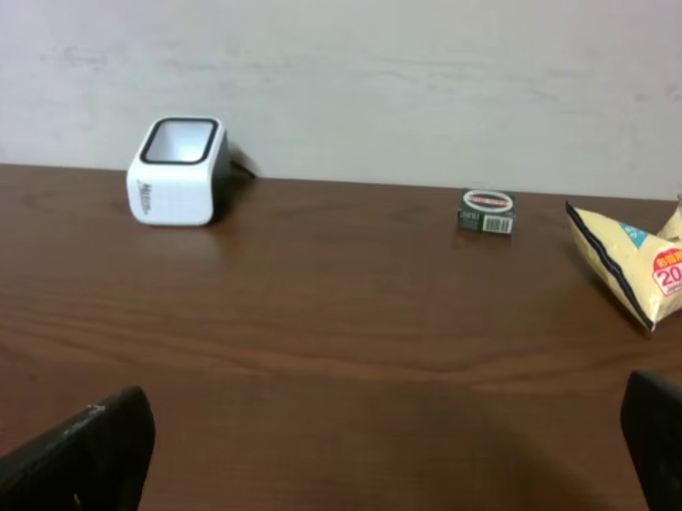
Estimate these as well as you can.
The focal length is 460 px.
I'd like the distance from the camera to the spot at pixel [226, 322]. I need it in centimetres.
37.6 centimetres

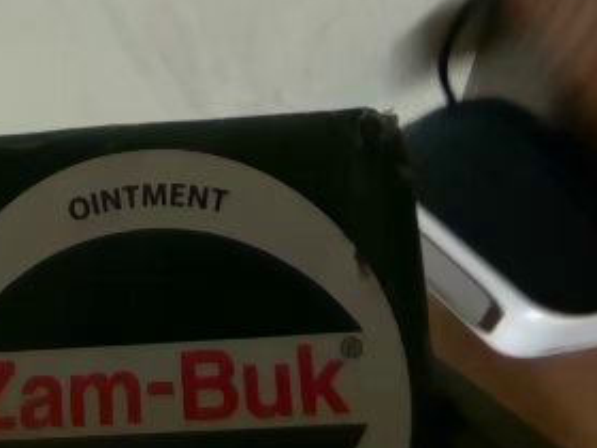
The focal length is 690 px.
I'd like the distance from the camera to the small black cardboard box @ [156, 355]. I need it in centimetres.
7.6 centimetres

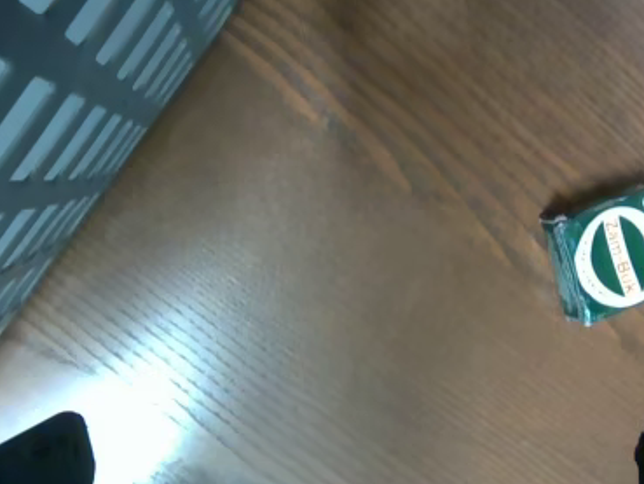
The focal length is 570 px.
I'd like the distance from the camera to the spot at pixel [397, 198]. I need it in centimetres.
32.1 centimetres

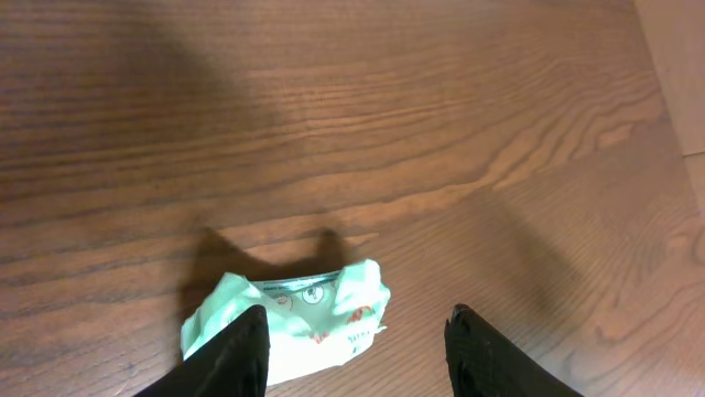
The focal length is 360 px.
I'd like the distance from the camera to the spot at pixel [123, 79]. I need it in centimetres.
19.1 centimetres

